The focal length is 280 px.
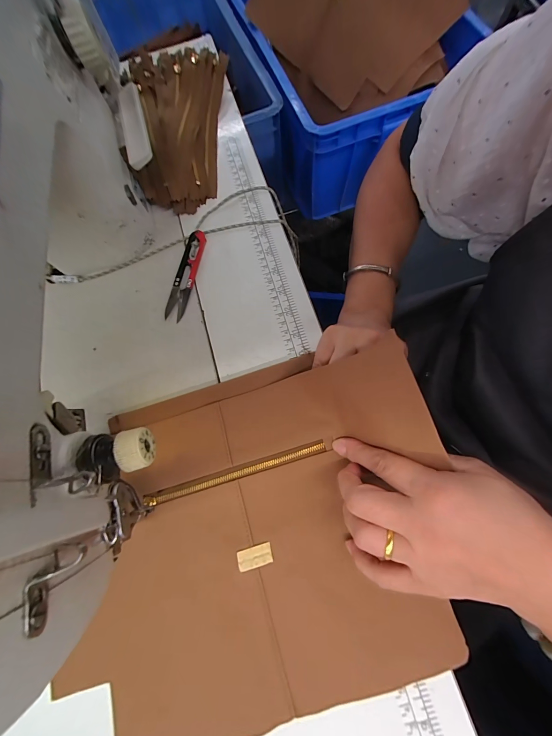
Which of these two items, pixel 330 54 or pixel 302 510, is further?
pixel 330 54

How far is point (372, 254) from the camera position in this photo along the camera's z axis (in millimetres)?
309

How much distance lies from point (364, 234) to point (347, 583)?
0.334 m

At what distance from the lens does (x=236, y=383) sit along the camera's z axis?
0.275 m

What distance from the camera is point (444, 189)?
274 millimetres

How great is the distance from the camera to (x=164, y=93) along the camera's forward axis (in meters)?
0.356

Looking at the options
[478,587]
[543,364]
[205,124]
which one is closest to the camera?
[478,587]

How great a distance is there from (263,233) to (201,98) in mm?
204

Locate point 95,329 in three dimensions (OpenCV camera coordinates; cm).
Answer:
(-19.3, -4.1, 30.4)

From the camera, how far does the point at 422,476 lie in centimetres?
18.9

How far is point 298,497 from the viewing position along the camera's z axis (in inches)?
9.63

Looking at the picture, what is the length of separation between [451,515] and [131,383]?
0.287 metres

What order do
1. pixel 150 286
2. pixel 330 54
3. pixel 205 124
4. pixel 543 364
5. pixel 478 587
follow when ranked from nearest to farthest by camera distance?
pixel 478 587 < pixel 543 364 < pixel 150 286 < pixel 205 124 < pixel 330 54

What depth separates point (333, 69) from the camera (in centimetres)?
55.8

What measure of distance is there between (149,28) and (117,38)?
0.111 meters

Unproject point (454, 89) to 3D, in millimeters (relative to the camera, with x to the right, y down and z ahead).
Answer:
(153, -239, 244)

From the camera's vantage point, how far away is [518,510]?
172 millimetres

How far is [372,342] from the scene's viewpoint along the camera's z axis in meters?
0.236

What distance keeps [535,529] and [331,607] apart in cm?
15.2

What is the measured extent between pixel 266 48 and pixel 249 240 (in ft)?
1.504

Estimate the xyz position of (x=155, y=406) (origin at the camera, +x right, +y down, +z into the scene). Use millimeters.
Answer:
(-117, 37, 277)

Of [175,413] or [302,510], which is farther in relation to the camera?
[175,413]
